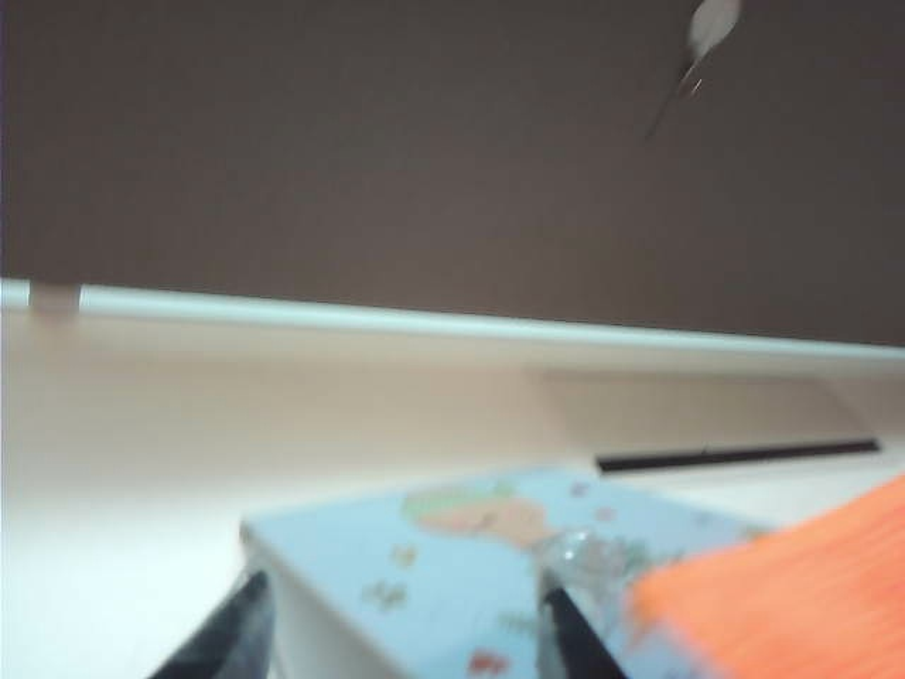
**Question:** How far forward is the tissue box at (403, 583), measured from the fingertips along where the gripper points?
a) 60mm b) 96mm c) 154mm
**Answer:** b

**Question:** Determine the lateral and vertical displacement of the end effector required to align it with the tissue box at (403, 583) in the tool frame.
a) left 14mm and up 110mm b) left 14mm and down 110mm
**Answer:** b

